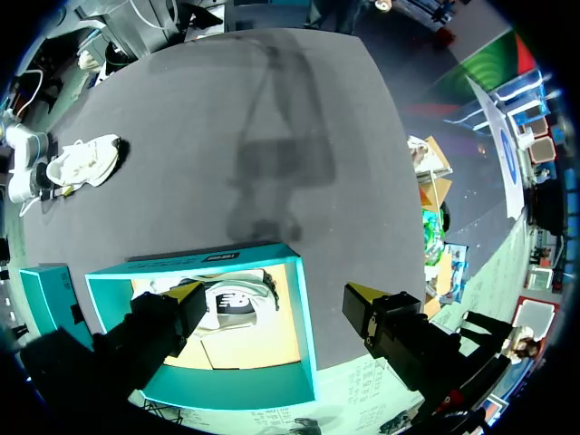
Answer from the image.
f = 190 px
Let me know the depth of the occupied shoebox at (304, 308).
~8.9 inches
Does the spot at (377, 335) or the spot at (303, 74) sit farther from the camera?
the spot at (303, 74)
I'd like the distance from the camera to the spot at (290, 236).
~14.4 inches
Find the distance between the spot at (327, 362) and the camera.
~14.6 inches
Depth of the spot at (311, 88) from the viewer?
~15.0 inches
